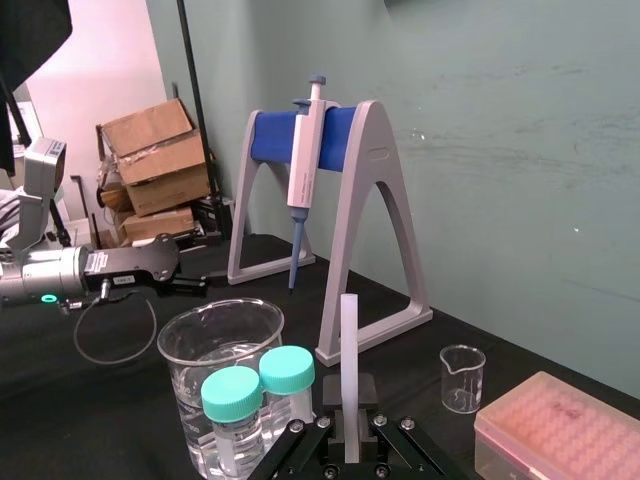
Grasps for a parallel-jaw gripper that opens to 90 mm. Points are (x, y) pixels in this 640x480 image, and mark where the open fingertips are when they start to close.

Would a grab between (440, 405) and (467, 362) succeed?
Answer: Yes

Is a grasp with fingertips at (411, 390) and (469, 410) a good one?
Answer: No

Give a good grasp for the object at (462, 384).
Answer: [[427, 379], [495, 390]]

